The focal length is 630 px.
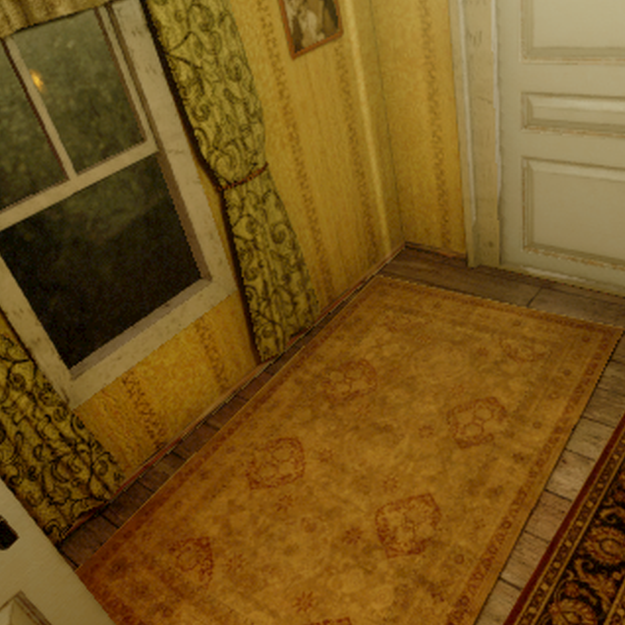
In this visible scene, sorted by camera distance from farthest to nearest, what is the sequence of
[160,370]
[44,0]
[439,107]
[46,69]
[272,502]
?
[439,107] > [160,370] > [272,502] > [46,69] > [44,0]

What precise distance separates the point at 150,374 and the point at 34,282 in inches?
28.2

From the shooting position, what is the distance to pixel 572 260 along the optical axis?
12.4ft

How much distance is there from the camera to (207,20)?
9.23 ft

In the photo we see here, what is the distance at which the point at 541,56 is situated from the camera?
3.28 metres

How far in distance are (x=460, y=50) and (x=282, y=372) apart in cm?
205

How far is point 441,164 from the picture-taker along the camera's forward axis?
399 centimetres

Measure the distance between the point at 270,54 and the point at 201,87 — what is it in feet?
1.91

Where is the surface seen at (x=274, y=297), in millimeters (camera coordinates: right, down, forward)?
(-200, -74, 3528)

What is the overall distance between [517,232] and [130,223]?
92.3 inches

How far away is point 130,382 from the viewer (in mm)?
3108

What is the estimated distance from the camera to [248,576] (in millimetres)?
2642

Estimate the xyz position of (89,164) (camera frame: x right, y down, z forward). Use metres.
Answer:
(-0.94, -0.63, 2.80)

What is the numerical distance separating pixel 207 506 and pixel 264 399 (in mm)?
728

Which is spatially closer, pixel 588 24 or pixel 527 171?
pixel 588 24

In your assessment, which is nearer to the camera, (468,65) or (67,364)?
(67,364)

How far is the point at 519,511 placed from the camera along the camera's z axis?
259 cm

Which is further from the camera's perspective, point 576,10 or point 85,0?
point 576,10

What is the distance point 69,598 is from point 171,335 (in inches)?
54.6

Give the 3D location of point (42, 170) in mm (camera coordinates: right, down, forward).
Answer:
(-1078, -567, 2660)

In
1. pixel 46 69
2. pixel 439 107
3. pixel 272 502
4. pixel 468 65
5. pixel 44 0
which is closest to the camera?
pixel 44 0

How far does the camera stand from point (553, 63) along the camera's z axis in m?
3.24

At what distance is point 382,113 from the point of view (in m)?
4.04
